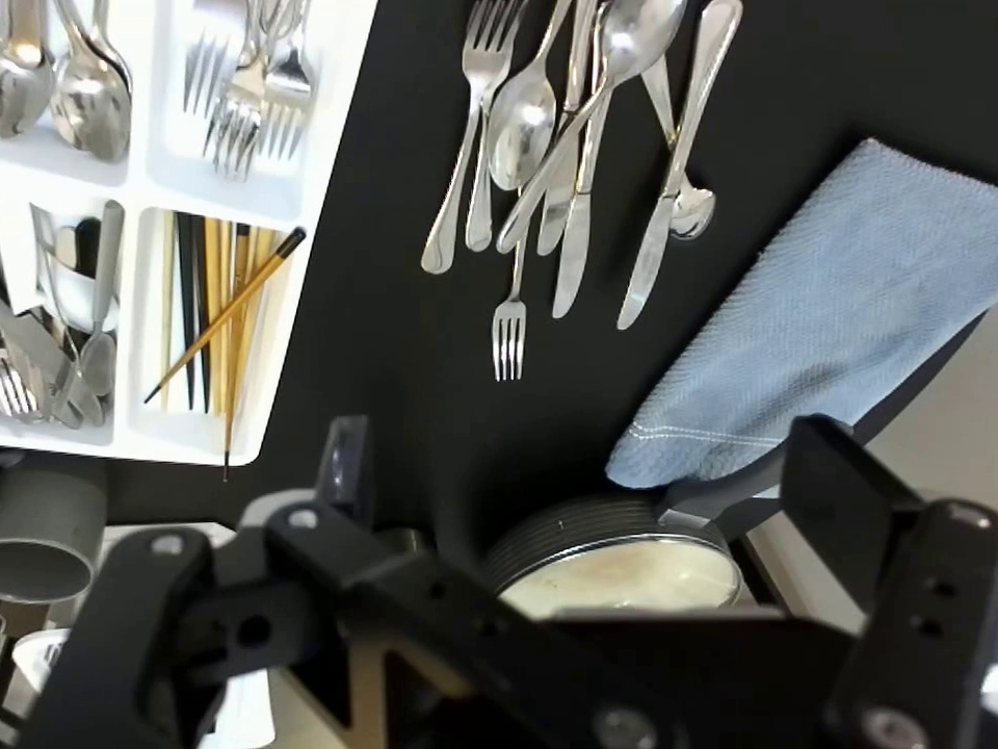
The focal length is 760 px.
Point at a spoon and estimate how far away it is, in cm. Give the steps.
Pixel: (92, 100)
Endpoints: (56, 79), (126, 82)
Apparent size = sqrt((126 - 56)^2 + (82 - 79)^2) = 70 px
True size ≈ 3.4 cm
Distance = focal length * true size / apparent size = 760 * 3.4 / 70 = 36.9 cm
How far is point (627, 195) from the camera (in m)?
0.493
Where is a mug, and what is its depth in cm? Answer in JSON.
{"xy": [27, 560], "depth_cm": 55.5}
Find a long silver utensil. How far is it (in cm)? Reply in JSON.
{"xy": [656, 235], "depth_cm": 50.7}
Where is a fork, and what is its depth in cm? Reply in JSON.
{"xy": [480, 37], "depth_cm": 41.0}
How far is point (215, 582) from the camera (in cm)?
11.0
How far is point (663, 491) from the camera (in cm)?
73.9
